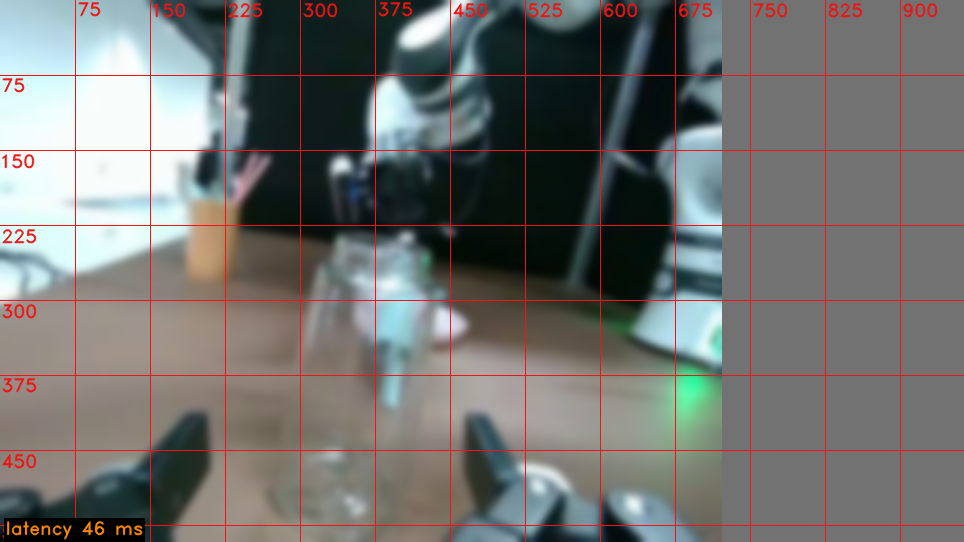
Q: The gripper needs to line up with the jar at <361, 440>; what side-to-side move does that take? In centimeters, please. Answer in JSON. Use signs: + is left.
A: {"left_cm": -0.6}
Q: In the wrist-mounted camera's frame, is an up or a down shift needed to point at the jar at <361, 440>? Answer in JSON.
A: {"answer": "down"}
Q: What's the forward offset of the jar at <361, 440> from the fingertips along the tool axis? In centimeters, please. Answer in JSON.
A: {"answer_cm": 9.3}
